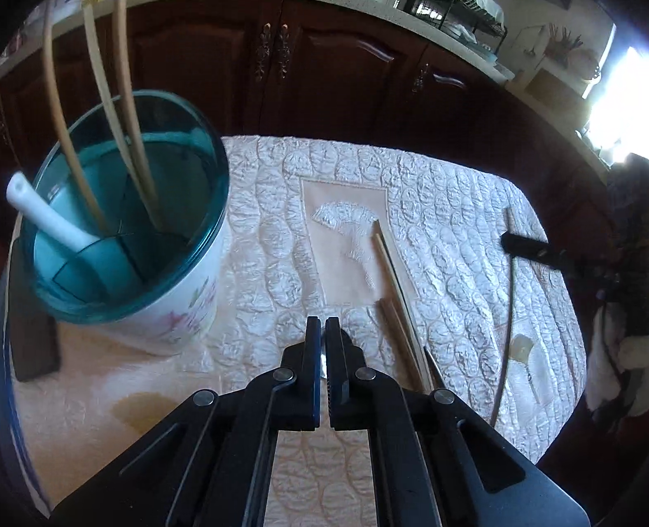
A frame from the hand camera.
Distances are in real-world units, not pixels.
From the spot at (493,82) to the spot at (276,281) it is 97.9 cm.
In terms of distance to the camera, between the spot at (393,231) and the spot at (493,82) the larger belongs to the spot at (493,82).
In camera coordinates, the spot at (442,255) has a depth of 28.0 cm.
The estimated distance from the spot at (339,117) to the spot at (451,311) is 60.3 cm.
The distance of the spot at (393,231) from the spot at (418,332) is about 11.7 cm.
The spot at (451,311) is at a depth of 24.0 cm.
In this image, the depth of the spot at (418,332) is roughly 21.2 cm.
